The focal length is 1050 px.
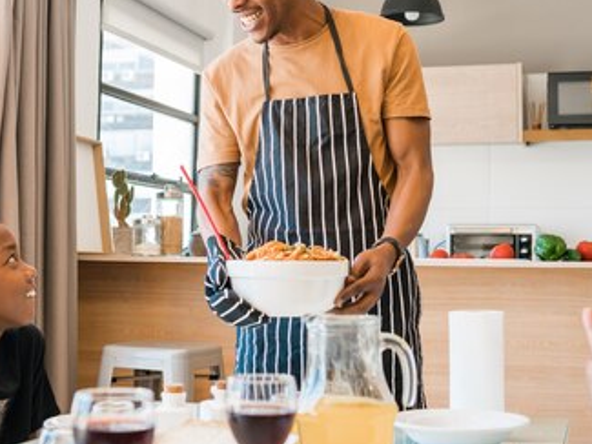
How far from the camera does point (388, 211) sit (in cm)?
204

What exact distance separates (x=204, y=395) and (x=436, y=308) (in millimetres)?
951

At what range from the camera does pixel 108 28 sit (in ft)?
17.4

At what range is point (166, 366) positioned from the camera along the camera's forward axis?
369 cm

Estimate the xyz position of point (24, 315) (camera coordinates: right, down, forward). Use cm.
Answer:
(-56, 19, 216)

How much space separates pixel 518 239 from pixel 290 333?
433 centimetres

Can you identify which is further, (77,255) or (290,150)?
(77,255)

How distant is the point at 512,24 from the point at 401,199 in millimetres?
4787

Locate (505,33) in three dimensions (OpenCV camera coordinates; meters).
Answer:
(1.30, -1.17, 6.49)

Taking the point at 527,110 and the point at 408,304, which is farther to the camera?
the point at 527,110

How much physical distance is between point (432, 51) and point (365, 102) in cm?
465

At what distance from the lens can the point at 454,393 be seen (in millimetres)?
1902

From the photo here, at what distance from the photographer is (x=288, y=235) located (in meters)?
2.06

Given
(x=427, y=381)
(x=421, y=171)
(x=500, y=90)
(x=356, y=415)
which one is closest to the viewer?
(x=356, y=415)

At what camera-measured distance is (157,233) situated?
14.3 ft

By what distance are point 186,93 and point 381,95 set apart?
4.69 metres

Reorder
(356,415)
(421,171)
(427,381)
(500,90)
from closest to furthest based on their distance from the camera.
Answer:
1. (356,415)
2. (421,171)
3. (427,381)
4. (500,90)

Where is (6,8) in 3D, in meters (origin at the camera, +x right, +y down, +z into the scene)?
(-0.99, -0.73, 3.56)

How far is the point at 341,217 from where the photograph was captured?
2022mm

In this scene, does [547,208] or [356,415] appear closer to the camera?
[356,415]

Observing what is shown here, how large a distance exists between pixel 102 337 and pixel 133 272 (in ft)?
0.98

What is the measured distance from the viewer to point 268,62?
2105mm

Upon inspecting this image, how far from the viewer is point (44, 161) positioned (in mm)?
3909
